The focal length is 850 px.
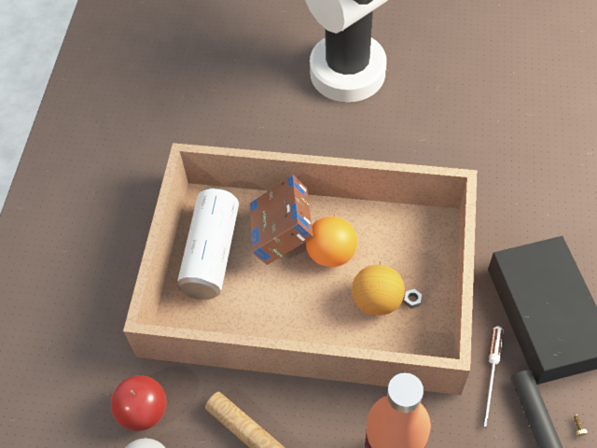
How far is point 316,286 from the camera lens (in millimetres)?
1038

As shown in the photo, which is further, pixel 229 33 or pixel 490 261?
pixel 229 33

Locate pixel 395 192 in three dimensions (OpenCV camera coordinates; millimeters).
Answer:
(124, -40, 1076)

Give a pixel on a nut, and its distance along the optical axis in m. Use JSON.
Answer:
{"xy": [413, 294], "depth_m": 1.022}

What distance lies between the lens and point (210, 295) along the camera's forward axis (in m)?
1.016

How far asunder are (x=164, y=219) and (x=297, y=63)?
34.8 cm

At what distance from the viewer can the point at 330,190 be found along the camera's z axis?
1093 mm

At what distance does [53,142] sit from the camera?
117.2 centimetres

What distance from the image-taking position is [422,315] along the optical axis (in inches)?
39.88

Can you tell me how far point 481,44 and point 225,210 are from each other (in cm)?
47.5

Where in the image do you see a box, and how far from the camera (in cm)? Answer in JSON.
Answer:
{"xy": [280, 220], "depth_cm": 101.0}

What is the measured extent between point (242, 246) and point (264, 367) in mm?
171

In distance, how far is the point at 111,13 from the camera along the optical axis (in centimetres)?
129.6

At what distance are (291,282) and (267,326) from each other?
65mm

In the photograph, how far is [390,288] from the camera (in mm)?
969

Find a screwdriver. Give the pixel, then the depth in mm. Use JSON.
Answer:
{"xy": [493, 361], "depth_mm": 971}

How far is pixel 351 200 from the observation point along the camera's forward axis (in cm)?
110.1

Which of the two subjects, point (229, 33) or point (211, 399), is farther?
point (229, 33)

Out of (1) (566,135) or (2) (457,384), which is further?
(1) (566,135)

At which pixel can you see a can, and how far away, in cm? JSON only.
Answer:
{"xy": [208, 244], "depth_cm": 101.4}

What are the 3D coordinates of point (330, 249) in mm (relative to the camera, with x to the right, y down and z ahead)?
(38, 30, 1003)
